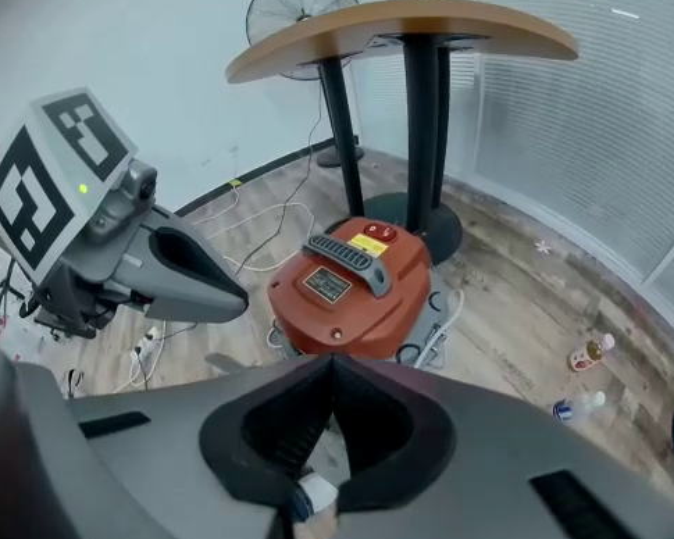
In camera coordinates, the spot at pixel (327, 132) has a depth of 182.1 centimetres.
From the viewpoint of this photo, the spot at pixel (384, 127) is 141.8 centimetres away.
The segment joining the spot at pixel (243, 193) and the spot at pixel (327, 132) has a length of 103.9 centimetres.
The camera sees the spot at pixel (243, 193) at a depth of 155.3 centimetres.
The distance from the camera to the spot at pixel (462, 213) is 95.4 centimetres.
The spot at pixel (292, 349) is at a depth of 33.6 centimetres.
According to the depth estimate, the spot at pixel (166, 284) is 10.8 centimetres from the camera.
